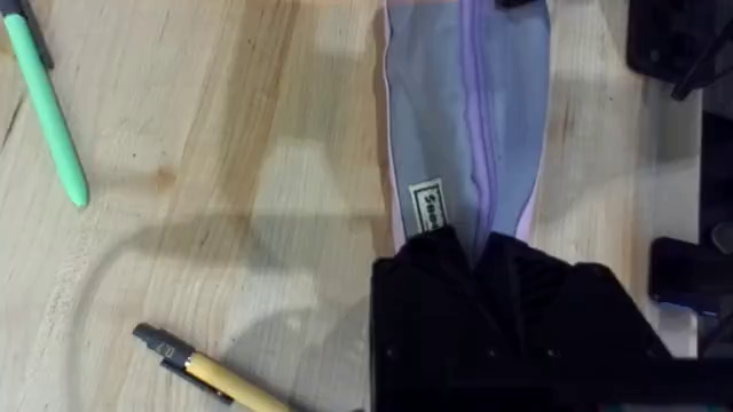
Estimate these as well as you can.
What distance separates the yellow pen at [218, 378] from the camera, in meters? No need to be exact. 0.22 meters
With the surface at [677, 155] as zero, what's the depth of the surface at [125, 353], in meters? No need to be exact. -0.09 meters
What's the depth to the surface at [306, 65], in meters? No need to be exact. 0.27 meters
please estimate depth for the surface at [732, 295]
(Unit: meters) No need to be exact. 0.26 meters
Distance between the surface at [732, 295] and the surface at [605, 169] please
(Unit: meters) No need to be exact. 0.11 meters
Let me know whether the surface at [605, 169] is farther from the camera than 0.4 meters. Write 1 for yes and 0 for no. 0
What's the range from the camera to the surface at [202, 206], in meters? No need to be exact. 0.24 meters
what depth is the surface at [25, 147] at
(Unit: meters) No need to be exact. 0.23 meters
